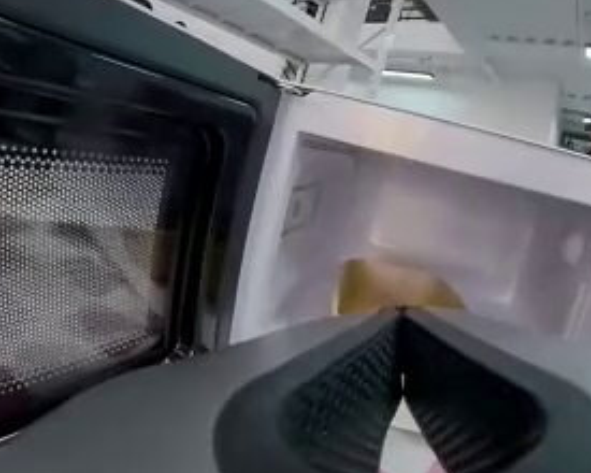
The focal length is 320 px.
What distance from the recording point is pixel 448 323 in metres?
0.09

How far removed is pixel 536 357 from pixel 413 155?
6.37 inches

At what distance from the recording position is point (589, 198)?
15.8 centimetres

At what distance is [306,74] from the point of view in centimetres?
181.2

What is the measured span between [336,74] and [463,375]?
75.70 inches

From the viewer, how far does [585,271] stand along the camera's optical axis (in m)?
0.23

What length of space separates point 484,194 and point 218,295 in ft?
1.26

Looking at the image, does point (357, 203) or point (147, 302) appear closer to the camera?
point (147, 302)

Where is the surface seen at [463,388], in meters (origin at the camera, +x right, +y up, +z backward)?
(0.039, -0.041, -0.075)

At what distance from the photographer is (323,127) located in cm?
21.7

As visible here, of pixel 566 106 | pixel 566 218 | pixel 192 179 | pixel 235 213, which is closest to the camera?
pixel 192 179

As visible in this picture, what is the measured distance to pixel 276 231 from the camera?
25.0cm

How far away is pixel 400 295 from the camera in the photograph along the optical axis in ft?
1.11

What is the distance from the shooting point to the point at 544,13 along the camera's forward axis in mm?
2001

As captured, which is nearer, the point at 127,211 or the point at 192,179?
the point at 127,211

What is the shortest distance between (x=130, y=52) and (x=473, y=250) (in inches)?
18.85

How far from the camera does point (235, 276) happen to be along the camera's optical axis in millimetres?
243

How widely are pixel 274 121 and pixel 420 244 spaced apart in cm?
34.8

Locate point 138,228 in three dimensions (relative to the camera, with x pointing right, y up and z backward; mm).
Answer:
(-84, 2, -180)

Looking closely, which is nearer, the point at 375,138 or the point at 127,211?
the point at 127,211

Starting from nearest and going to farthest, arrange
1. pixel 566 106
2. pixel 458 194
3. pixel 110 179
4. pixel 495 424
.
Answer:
1. pixel 495 424
2. pixel 110 179
3. pixel 458 194
4. pixel 566 106

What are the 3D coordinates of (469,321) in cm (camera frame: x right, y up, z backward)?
(5.1, -2.9, -9.2)

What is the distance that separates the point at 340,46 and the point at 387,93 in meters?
3.68
